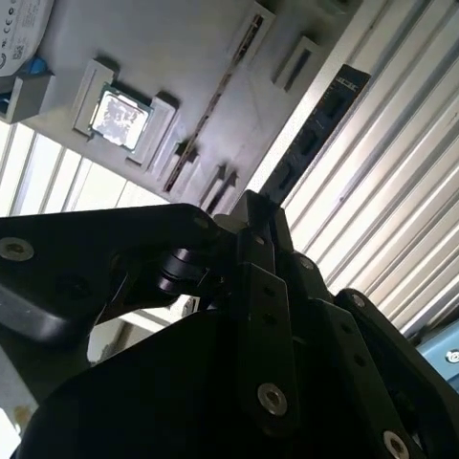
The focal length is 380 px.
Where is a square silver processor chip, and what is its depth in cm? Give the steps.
Position in the image: (120, 119)
Edges: (97, 108), (142, 130)
Span in the image = √((142 - 97)² + (130 - 108)²) = 50 px
Actual span ≈ 3.5 cm
Distance from the camera = focal length × actual span / span in the image = 380 × 3.5 / 50 = 26.6 cm
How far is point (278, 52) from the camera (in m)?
0.255
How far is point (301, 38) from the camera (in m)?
0.235
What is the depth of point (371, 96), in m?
0.275
